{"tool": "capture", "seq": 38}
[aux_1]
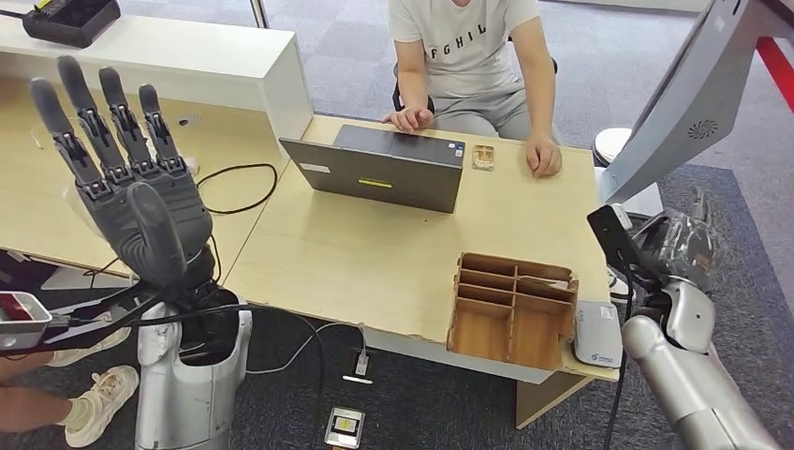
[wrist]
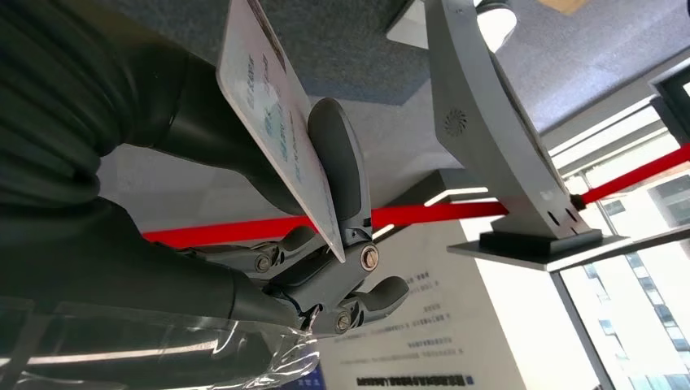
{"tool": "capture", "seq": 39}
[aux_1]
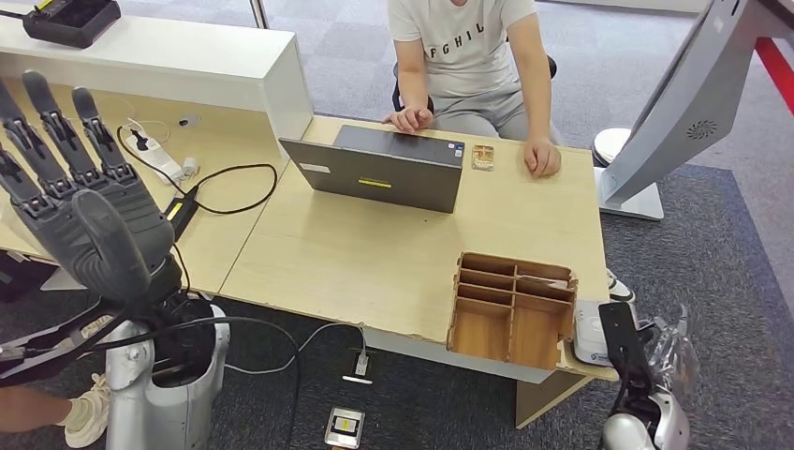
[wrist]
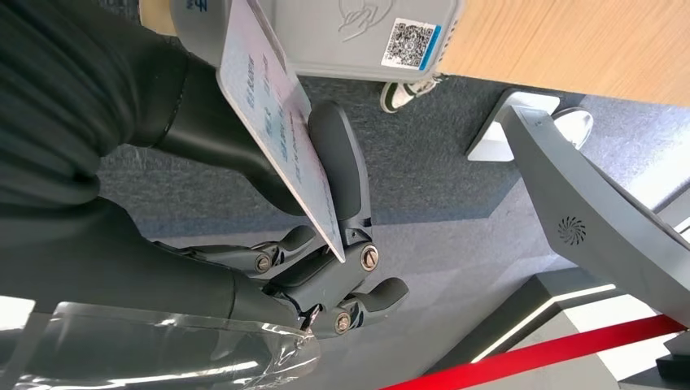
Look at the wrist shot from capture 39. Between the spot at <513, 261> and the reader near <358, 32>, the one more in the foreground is the reader near <358, 32>.
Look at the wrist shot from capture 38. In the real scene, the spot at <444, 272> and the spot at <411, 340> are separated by 2.9 ft, point to point.
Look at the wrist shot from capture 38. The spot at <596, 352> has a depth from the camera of 11.3 ft.
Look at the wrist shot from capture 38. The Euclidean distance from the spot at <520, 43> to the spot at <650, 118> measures 6.7 ft.
